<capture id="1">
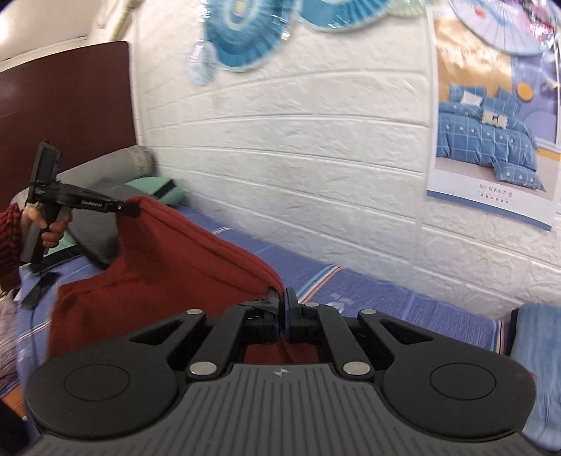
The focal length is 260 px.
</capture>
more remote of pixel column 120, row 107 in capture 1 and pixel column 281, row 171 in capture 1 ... pixel column 120, row 107 in capture 1
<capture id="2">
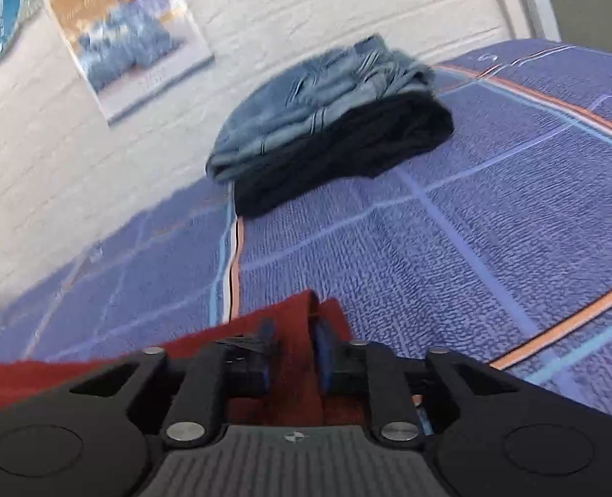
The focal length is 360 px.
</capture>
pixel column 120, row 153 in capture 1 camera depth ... 83 centimeters
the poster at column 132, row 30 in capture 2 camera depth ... 42 centimeters
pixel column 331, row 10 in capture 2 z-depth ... 44 centimeters
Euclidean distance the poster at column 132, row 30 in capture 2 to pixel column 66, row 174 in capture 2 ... 28 centimeters
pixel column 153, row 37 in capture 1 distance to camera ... 60 centimeters
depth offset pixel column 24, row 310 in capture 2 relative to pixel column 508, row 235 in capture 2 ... 37 centimeters
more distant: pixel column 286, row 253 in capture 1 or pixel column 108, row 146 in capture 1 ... pixel column 108, row 146 in capture 1
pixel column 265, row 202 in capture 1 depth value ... 57 centimeters
